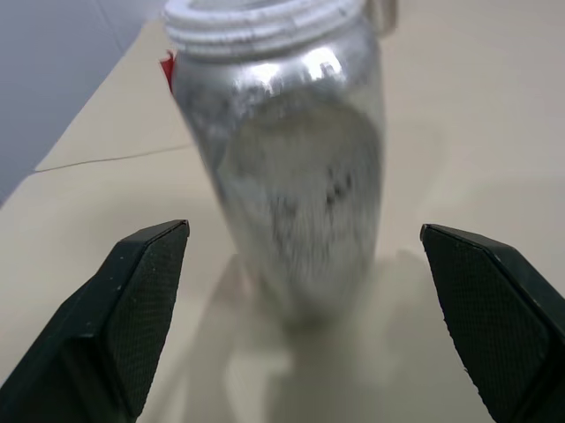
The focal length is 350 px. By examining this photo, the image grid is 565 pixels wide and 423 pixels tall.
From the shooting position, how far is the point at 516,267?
6.9 centimetres

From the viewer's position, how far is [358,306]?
0.128 metres

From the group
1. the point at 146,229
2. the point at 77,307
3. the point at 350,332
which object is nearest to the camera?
the point at 77,307

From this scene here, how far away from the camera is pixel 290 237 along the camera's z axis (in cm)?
10.0

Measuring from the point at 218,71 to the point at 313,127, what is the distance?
2.3 cm

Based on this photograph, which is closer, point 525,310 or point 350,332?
point 525,310

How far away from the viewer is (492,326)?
0.070 m

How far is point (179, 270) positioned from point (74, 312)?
0.035 meters

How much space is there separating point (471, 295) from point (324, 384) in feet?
0.198

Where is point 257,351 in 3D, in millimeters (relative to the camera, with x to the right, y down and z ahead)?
(-9, 50, 126)

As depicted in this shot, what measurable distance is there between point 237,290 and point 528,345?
0.107 metres

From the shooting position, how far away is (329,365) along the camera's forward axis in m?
0.118

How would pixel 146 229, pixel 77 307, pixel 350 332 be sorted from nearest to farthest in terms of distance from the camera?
pixel 77 307, pixel 146 229, pixel 350 332

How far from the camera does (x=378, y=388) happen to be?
0.354 feet

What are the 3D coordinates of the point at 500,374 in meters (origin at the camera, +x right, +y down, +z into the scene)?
(0.043, 0.032, 0.067)

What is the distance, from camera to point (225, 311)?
14.1cm

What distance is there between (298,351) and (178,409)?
45 millimetres

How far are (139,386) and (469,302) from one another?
0.072 meters

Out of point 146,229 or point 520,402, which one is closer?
point 520,402

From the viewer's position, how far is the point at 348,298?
132 millimetres

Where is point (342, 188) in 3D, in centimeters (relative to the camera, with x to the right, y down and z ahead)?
(1.6, -0.6, 9.0)

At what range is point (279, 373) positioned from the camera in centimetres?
12.0

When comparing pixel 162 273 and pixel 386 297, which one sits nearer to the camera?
pixel 162 273
